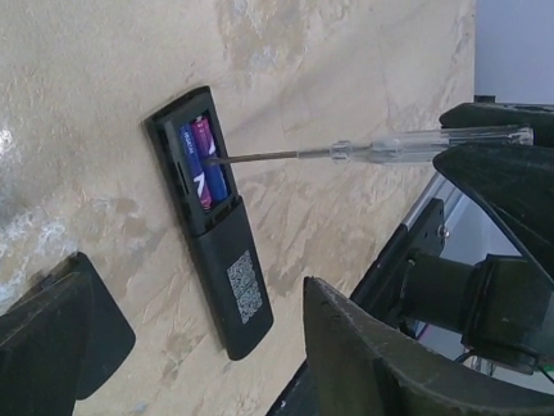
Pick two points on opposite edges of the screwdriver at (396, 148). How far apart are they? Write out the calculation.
Physical span ≈ 13.2 cm
Opposite edges: (211, 163), (533, 138)
Span in pixels = √((533 - 211)² + (163 - 138)²) = 323 px
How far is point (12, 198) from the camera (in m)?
0.178
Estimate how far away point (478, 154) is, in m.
0.165
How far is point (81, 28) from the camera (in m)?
0.186
